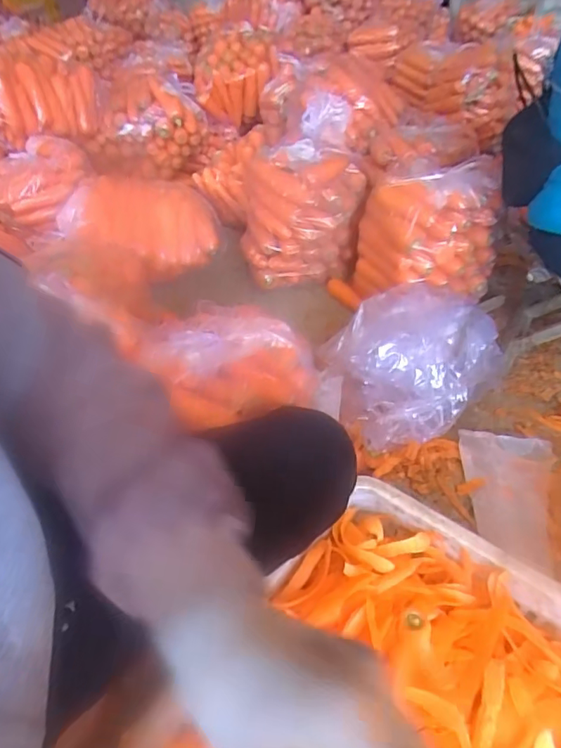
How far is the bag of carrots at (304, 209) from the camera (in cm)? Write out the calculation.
Edge pixels: (282, 148), (282, 285)
True size: about 30.4 cm
Size in the image = 285 - 148 = 137 px
Focal length: about 500 px
Distance from the camera = focal length * true size / size in the image = 500 * 30.4 / 137 = 110.9 cm
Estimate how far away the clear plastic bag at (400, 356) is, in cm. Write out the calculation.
Edge pixels: (477, 303), (359, 435)
True size: about 31.5 cm
Size in the image = sqrt((477 - 359)^2 + (435 - 303)^2) = 177 px
Distance from the camera = focal length * true size / size in the image = 500 * 31.5 / 177 = 89.0 cm
